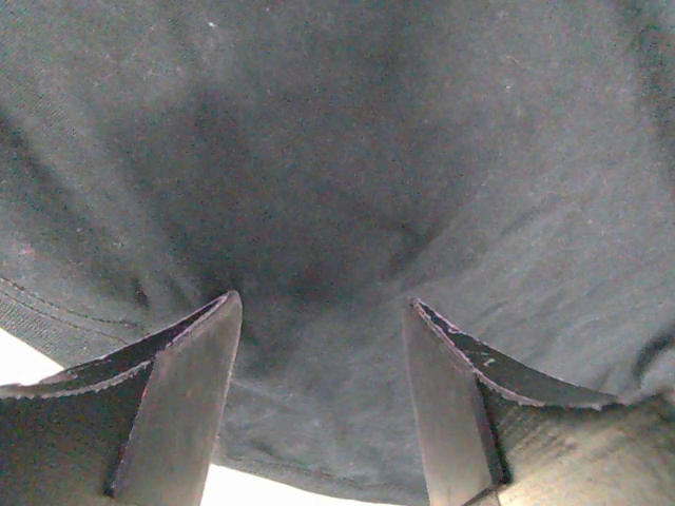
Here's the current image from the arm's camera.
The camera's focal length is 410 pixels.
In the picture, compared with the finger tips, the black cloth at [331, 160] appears higher.
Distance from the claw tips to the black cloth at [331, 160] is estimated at 5 cm.
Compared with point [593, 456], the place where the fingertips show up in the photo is higher.
